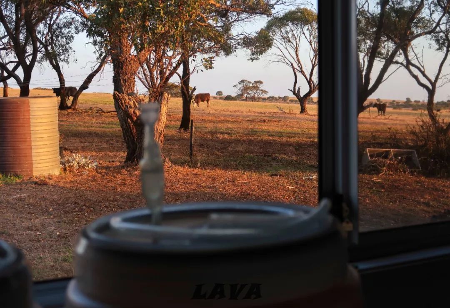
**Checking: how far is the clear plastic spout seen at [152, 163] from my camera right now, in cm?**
92.6 cm

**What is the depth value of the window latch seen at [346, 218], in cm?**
120.5 cm

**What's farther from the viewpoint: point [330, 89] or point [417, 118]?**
Point [417, 118]

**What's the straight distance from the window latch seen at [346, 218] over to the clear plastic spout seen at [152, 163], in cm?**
40.1 cm

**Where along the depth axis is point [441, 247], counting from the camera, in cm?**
130.7 cm

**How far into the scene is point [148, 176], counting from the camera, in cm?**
92.6 cm

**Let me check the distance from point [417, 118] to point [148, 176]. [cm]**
70.0 cm

